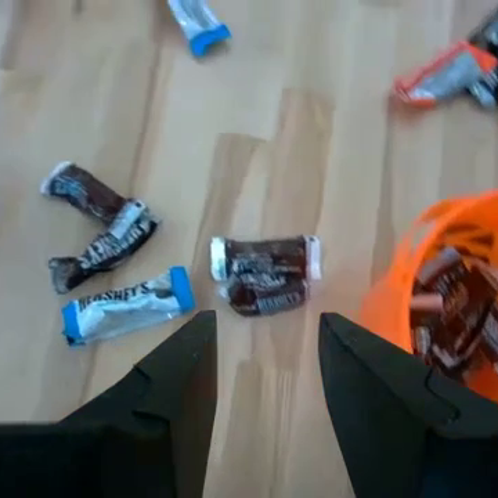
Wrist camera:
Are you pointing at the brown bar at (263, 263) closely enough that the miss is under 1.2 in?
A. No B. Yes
A
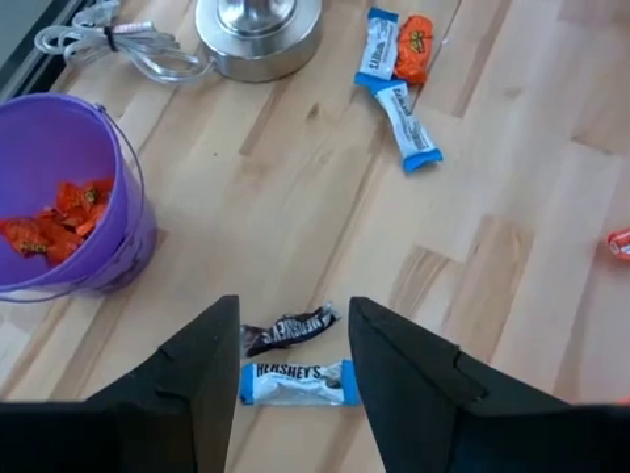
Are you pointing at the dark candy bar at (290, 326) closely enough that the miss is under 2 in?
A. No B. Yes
A
